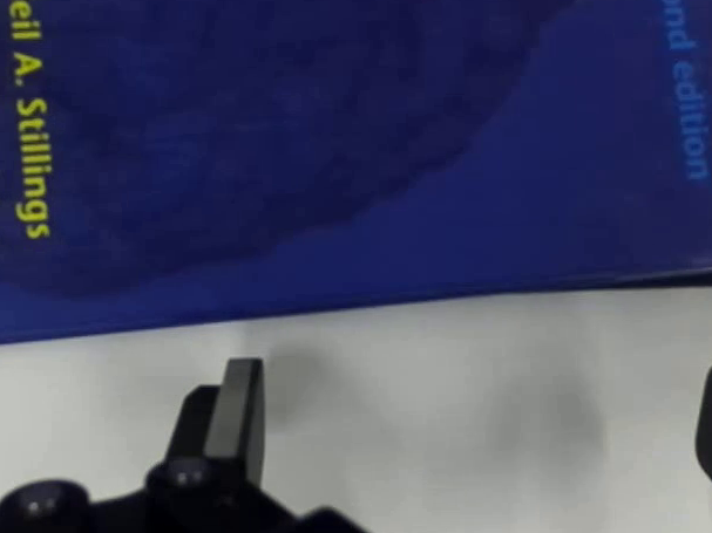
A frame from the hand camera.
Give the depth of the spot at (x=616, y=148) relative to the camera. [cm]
around 13.7 cm
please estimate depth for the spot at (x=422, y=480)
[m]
around 0.165 m
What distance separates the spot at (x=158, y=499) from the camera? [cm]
around 10.5 cm
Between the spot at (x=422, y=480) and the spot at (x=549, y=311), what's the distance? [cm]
around 4.5 cm
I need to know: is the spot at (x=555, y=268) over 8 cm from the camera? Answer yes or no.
yes
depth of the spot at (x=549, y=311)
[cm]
around 17.4 cm
